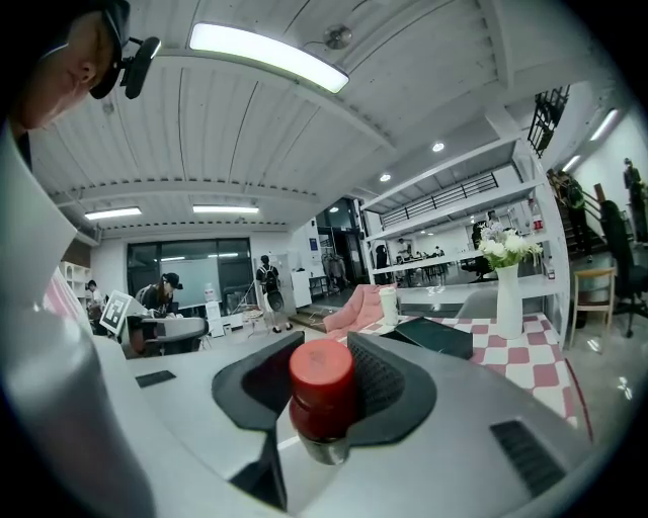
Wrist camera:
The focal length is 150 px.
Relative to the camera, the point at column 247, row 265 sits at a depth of 4.3 m.
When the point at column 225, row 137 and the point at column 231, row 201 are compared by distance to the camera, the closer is the point at column 225, row 137.
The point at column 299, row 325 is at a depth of 3.4 m.
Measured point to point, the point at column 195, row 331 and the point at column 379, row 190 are 8.5 m apart.
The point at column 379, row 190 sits 7.3 m from the camera.
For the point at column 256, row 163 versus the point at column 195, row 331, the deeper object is the point at column 256, row 163.
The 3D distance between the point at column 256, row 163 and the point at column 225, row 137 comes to 0.7 m.
